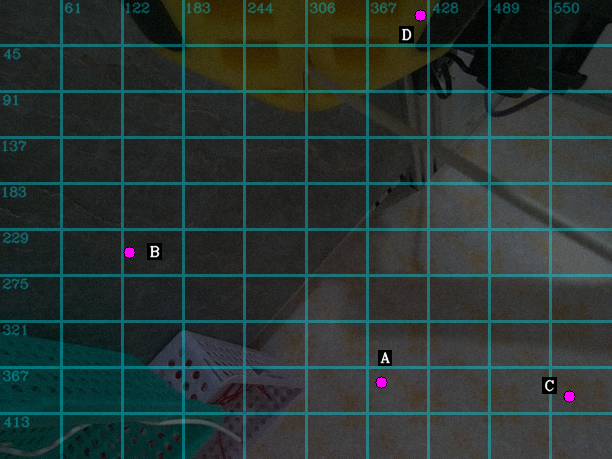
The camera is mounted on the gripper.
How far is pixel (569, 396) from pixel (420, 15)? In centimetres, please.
Best guess: 56.2 cm.
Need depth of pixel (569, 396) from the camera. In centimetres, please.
Roughly 45.8 cm from the viewpoint.
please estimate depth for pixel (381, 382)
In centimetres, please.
It's 53.5 cm away.
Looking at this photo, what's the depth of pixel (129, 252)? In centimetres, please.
Close to 29.3 cm.
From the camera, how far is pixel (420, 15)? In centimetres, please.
The depth is 5.4 cm.
